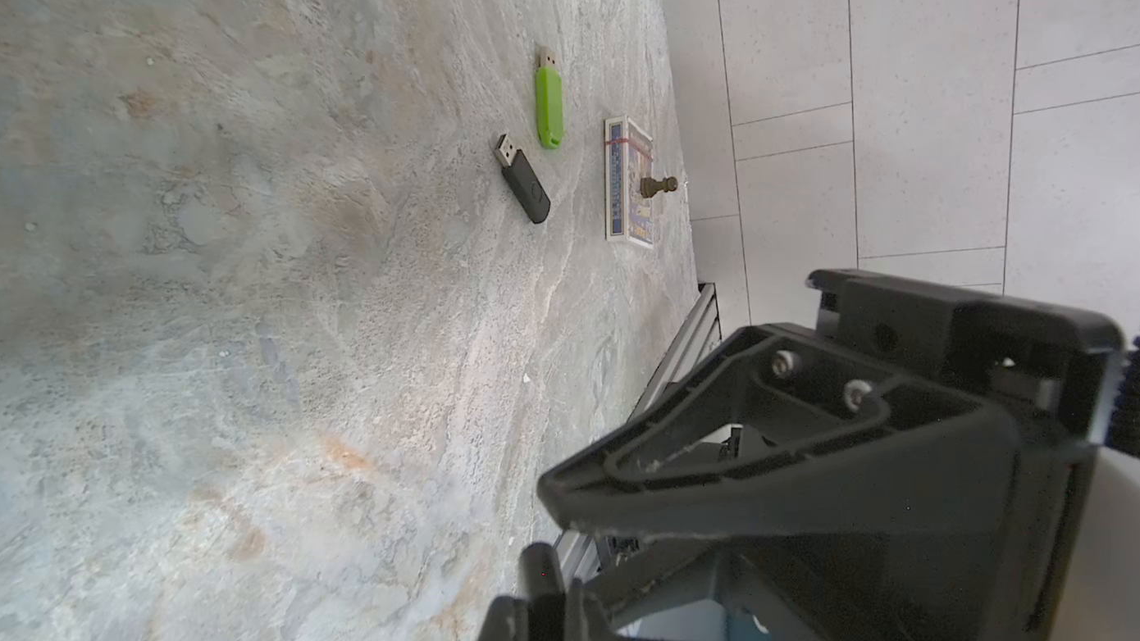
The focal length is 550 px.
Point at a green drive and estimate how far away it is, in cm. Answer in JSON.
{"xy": [549, 109], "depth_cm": 32.9}
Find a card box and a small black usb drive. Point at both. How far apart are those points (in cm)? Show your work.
Card box: pixel (627, 180), depth ≈ 41.0 cm
Small black usb drive: pixel (545, 640), depth ≈ 8.8 cm
Difference across the image ≈ 14.8 cm
Depth difference = 41.0 − 8.8 = 32.2 cm
Distance = √(difference across the image² + depth difference²) = √(14.8² + 32.2²) = 35.4 cm
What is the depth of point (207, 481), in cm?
15.7
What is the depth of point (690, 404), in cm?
13.3
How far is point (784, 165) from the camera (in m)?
0.622
